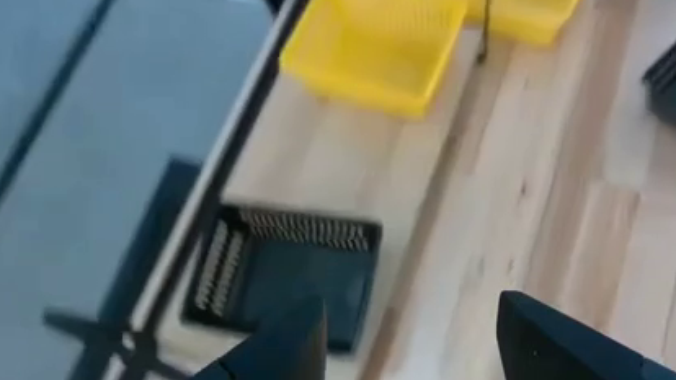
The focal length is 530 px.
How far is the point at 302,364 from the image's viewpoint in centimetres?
8.0

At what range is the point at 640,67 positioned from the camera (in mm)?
529

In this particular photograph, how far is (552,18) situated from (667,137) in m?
0.159

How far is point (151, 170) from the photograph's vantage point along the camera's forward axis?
1729mm

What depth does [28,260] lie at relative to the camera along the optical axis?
1.714 m

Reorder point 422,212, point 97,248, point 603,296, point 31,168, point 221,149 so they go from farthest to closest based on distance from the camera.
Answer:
point 31,168, point 97,248, point 221,149, point 422,212, point 603,296

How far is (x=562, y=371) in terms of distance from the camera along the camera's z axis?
0.076 m

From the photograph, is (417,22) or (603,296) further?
(417,22)

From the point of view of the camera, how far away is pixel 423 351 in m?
0.472

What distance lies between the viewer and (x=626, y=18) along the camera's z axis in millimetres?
556

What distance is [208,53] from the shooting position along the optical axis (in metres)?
1.868

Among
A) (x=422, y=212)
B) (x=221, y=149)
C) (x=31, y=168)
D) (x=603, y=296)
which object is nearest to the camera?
(x=603, y=296)

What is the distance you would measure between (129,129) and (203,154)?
0.314 metres

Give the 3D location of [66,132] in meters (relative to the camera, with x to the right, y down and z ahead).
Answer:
(-0.944, -0.196, 1.893)

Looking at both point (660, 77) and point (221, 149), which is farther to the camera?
point (221, 149)

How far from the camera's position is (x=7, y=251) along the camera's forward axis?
1.751 m

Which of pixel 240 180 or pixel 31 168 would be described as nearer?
pixel 240 180

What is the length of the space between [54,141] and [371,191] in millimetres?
1725

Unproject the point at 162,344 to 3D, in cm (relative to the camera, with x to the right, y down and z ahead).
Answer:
(-17.6, 15.6, 52.9)

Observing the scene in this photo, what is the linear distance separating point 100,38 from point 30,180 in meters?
0.588

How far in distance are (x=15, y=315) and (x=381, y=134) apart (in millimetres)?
1585

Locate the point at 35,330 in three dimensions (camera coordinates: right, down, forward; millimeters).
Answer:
(-915, 426, 1604)

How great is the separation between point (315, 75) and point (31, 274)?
60.77 inches
